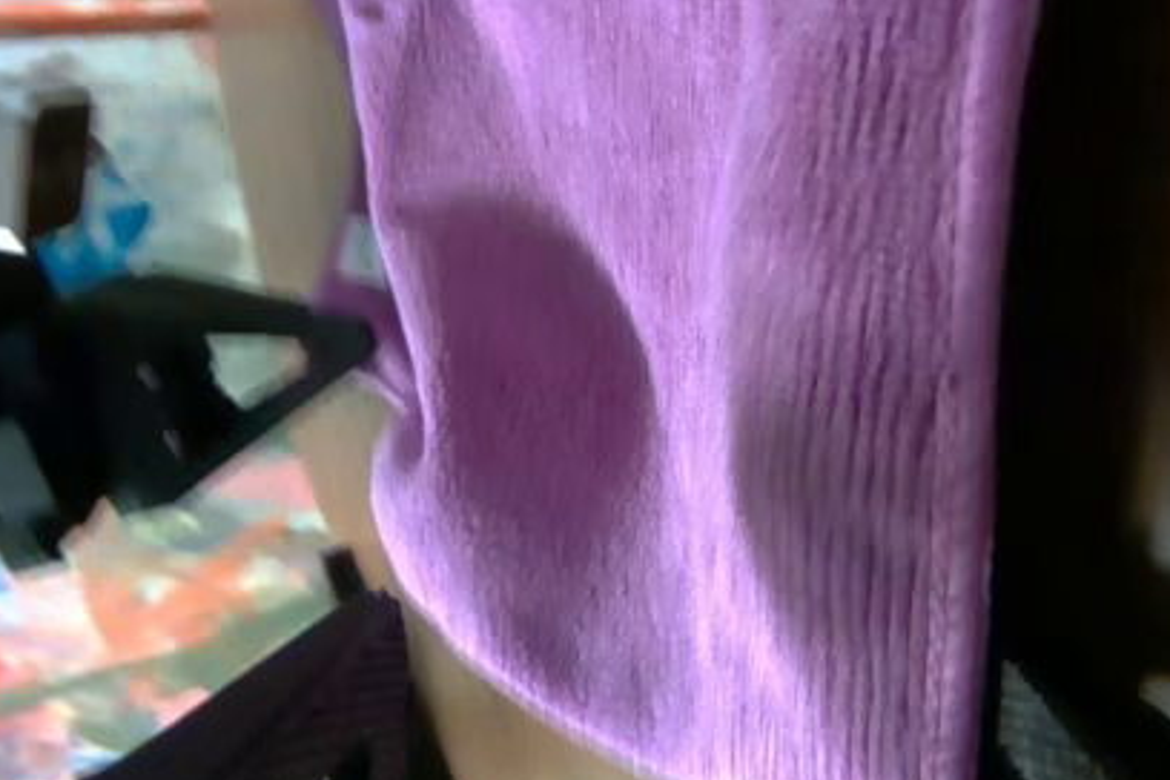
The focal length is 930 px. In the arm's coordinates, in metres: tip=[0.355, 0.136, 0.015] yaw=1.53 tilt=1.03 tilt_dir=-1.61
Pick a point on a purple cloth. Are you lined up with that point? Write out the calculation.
Purple cloth: at (683, 10)
Spot straight below the gripper: (887, 568)
Gap right in the image ≈ -0.046 m
Gap up in the image ≈ 0.058 m
Image right, in the arm's axes = (cos(yaw), sin(yaw)) = (cos(1.53), sin(1.53)) = (0.041, 0.999)
Image up, in the arm's axes = (-sin(yaw), cos(yaw)) = (-0.999, 0.041)
Move = gap right * image right + gap up * image up = -0.046 * (0.041, 0.999) + 0.058 * (-0.999, 0.041) = (-0.060, -0.044) m
Goal = tip + move = (0.355, 0.136) + (-0.060, -0.044) = (0.295, 0.092) m
Distance to move = sqrt((-0.060)^2 + (-0.044)^2) = 0.074 m
Lined up (within 0.02 m)? 0.074 >= 0.02, so no
